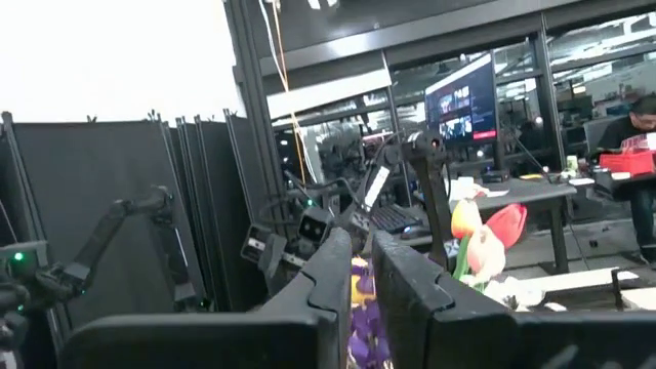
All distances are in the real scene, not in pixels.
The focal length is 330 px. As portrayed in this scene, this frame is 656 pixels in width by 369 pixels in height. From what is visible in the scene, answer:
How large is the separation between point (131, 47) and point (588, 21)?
4185 millimetres

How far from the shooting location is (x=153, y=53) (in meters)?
2.88

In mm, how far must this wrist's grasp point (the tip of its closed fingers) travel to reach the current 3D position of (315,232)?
432

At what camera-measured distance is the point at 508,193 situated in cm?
125.0

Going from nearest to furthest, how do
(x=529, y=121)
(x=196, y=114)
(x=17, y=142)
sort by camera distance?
(x=17, y=142), (x=196, y=114), (x=529, y=121)

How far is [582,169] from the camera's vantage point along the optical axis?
233.1 cm

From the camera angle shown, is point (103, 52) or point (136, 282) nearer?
point (136, 282)

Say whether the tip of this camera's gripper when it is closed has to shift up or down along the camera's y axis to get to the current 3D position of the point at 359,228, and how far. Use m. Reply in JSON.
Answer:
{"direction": "down", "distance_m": 0.062}

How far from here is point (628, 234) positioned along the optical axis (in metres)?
2.87

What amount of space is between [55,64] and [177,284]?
100.23 inches

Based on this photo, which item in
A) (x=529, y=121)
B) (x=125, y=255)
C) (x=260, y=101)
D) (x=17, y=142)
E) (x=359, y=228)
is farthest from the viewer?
(x=529, y=121)

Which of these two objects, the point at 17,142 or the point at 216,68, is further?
the point at 216,68

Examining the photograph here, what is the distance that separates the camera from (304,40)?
137.85 inches

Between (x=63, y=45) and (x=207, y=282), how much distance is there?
2079 millimetres

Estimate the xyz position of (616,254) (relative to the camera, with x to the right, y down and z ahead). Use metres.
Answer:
(2.326, 0.577, 2.697)

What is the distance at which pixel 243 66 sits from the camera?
705 mm

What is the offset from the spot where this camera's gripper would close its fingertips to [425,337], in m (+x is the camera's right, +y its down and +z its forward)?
(0.007, 0.010, -0.047)

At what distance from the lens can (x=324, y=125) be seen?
377.8cm

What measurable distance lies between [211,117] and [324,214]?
299.8cm

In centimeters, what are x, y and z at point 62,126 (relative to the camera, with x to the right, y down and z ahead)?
(-166.7, -35.6, 200.3)

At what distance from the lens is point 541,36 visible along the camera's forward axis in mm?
3276

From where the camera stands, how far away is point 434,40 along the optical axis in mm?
3416

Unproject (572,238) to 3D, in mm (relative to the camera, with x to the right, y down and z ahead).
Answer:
(2286, 514, 3144)

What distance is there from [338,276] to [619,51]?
4292 mm

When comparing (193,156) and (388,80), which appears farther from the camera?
(388,80)

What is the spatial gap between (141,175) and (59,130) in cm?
53.5

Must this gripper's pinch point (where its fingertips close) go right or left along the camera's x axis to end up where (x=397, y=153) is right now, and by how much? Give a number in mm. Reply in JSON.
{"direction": "right", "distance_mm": 114}
